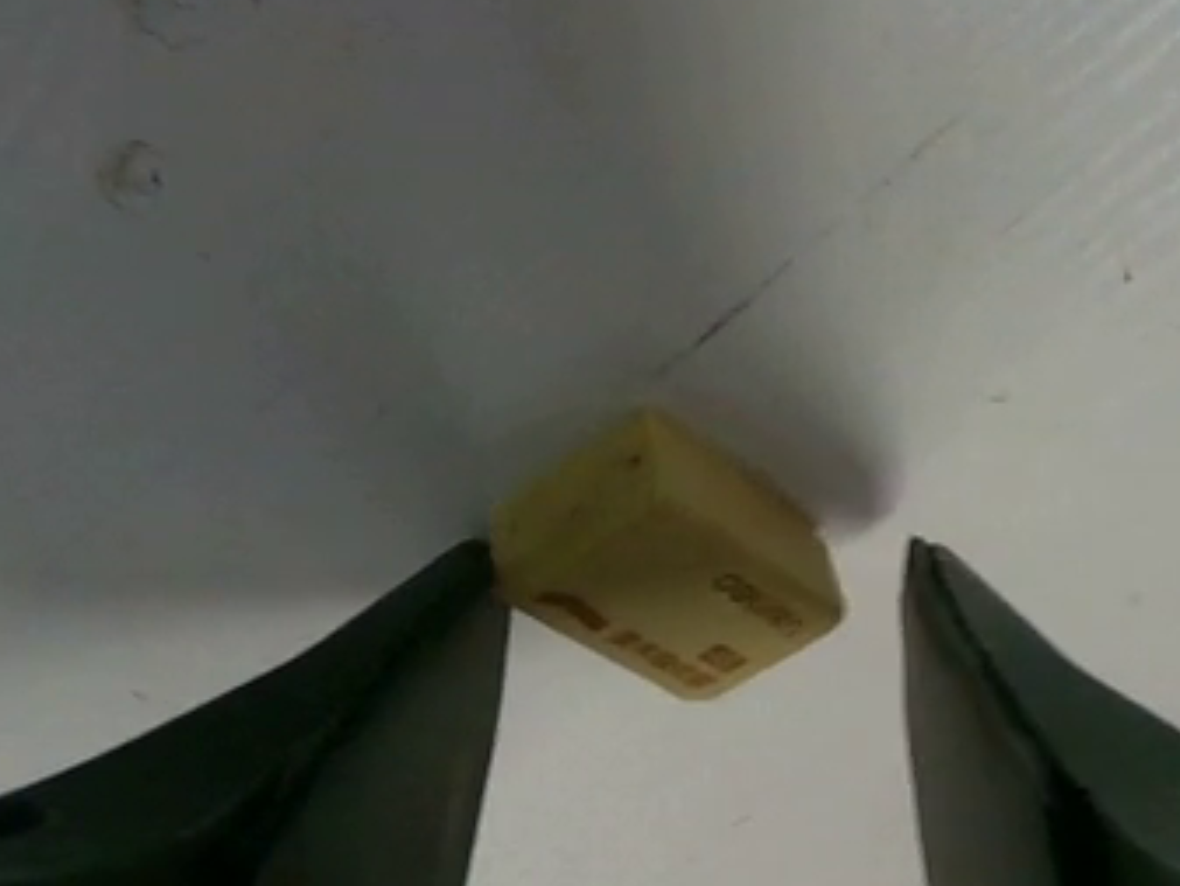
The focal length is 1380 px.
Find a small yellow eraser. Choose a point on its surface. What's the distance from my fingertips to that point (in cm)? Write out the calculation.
Where the fingertips would meet: at (699, 566), depth ≈ 14.9 cm
Small yellow eraser: at (660, 551), depth ≈ 13.0 cm
Ahead = object depth − fingertip depth = 13.0 − 14.9 = -1.9 cm
Right of the fingertips ≈ -0.3 cm
Down from the fingertips ≈ -0.3 cm
Straight-line distance = √(ahead² + right² + down²) = √((-1.9)² + (-0.3)² + (-0.3)²) = 1.9 cm
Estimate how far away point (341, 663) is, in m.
0.104
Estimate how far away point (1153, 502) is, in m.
0.164
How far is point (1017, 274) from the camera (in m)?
0.132
